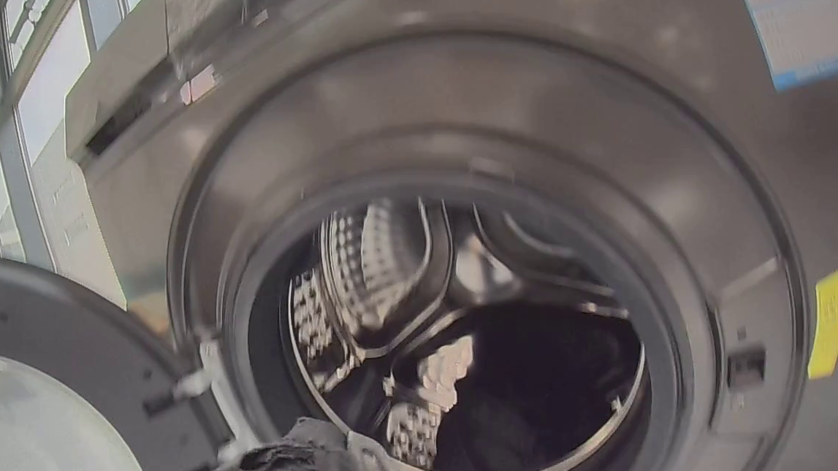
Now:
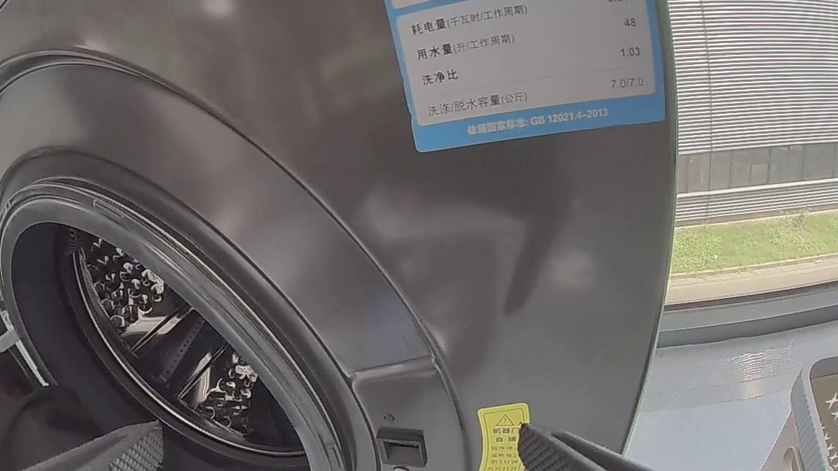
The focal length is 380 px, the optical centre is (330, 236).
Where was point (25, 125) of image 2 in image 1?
[358, 104]
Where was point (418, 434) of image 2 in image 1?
[759, 348]
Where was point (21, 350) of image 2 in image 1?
[216, 392]
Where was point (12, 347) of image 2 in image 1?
[205, 389]
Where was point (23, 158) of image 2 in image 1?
[340, 142]
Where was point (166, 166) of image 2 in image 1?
[572, 120]
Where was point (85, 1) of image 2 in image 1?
out of view
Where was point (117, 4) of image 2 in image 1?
out of view
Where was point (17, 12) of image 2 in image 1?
out of view
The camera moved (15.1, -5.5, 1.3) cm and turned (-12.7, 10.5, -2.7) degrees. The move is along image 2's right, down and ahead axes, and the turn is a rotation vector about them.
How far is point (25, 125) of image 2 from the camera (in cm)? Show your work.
Same point in image 1: (358, 104)
Lens distortion: too large to triangulate
Estimated depth ≈ 16.8 cm
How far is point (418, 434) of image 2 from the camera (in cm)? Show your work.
Same point in image 1: (759, 348)
Lens distortion: too large to triangulate
Estimated depth ≈ 15.6 cm
